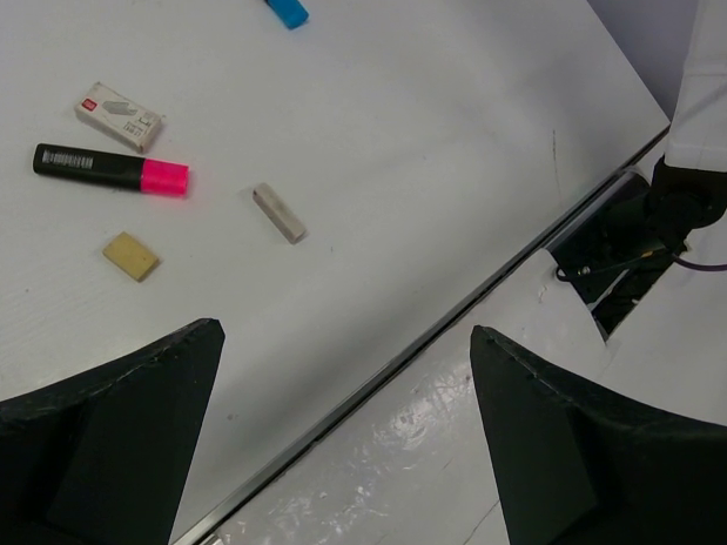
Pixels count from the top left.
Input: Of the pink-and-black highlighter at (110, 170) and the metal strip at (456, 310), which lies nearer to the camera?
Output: pink-and-black highlighter
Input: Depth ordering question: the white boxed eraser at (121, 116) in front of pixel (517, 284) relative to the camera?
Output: Yes.
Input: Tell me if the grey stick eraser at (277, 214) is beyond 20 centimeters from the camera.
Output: Yes.
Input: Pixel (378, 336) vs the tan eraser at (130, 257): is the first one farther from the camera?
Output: Yes.
